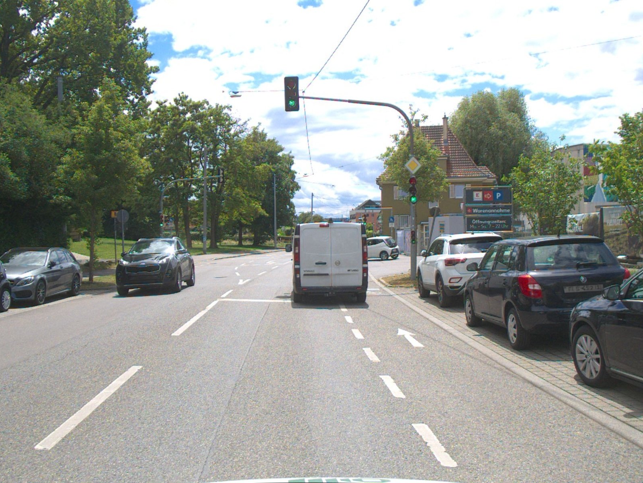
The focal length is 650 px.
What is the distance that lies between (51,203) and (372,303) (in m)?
14.9

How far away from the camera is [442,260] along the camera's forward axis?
48.2 ft

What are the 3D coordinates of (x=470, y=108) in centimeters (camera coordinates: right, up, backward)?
(1694, 1444, -7420)

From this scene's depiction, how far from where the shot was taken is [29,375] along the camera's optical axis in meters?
7.53

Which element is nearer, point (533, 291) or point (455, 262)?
point (533, 291)

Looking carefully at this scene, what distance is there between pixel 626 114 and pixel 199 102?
2118 inches

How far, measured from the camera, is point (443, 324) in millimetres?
11837

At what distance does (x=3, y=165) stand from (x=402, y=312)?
1457 centimetres

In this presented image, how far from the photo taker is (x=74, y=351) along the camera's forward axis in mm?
8989

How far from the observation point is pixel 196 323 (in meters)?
12.0

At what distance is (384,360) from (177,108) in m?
66.8

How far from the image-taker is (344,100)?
69.1 feet

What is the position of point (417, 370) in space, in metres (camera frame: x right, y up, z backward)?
(1.16, -1.49, -7.88)

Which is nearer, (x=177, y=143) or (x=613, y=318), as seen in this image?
(x=613, y=318)

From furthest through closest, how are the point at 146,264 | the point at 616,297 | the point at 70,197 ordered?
the point at 70,197
the point at 146,264
the point at 616,297

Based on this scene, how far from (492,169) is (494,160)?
1.03 meters

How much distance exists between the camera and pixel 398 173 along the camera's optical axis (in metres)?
22.6

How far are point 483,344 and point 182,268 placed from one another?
12.1m

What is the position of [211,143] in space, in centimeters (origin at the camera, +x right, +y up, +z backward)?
(-1195, 1007, -7008)

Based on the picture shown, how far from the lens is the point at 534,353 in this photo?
864cm

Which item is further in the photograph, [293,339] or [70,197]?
[70,197]

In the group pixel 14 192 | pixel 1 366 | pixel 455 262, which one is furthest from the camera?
pixel 14 192

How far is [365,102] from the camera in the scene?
21.1 metres
